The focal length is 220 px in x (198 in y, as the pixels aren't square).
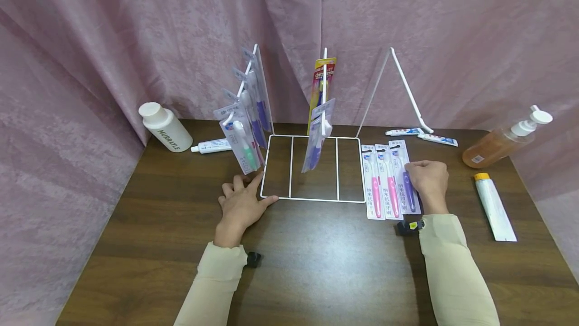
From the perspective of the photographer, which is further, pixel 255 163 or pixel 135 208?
pixel 135 208

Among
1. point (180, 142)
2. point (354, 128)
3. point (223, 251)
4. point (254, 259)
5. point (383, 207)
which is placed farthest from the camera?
point (354, 128)

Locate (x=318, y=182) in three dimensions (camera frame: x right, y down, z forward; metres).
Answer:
(0.065, 0.057, 0.553)

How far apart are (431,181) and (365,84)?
0.900 feet

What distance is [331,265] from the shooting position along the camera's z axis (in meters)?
0.452

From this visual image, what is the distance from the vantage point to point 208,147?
594 millimetres

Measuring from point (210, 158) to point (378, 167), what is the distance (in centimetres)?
45.5

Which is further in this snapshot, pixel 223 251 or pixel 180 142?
pixel 180 142

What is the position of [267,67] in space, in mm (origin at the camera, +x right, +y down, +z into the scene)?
(-55, -232, 484)

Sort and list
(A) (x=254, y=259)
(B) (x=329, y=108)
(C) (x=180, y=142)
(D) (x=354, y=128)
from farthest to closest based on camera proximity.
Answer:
(D) (x=354, y=128) > (C) (x=180, y=142) > (A) (x=254, y=259) > (B) (x=329, y=108)

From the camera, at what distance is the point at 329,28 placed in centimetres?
39.6

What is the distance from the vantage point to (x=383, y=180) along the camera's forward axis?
0.550 meters

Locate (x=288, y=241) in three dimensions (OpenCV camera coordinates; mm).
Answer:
(-8, 195, 481)

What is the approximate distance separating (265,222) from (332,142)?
0.300m

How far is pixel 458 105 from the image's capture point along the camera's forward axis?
55.7cm

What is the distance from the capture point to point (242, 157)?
0.415 metres

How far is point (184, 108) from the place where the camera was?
2.068 feet

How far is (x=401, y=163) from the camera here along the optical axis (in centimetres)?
57.0

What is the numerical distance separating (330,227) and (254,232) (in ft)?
0.567

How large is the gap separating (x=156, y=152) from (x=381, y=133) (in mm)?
648

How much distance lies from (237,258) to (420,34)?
54.8 centimetres

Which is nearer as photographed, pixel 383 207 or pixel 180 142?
pixel 383 207

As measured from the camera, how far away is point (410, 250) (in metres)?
0.451
